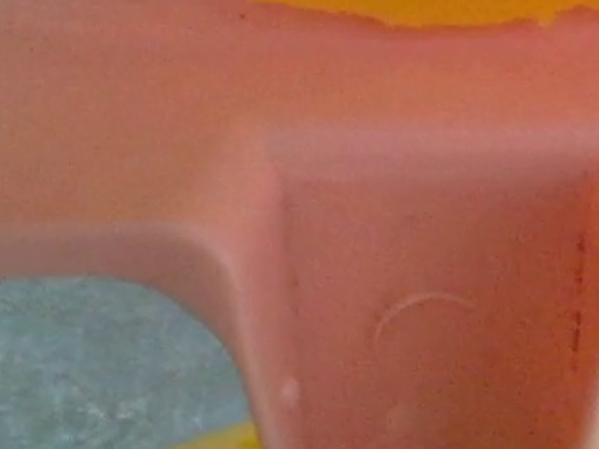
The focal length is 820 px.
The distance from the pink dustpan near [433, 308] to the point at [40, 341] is 43.3 cm.
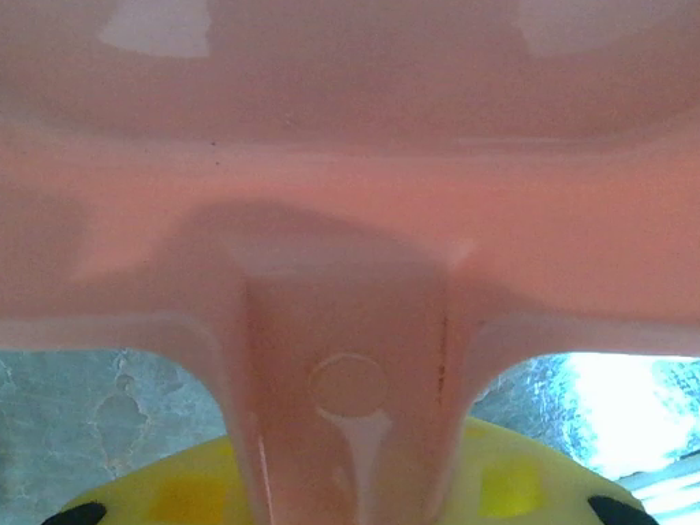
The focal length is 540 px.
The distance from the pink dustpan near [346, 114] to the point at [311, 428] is 4.2 cm.
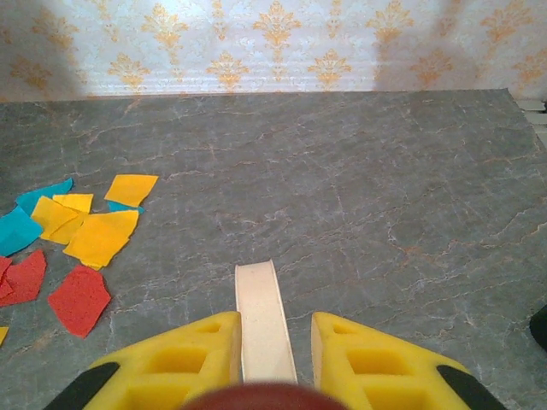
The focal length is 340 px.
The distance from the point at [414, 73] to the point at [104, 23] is 41.8 cm.
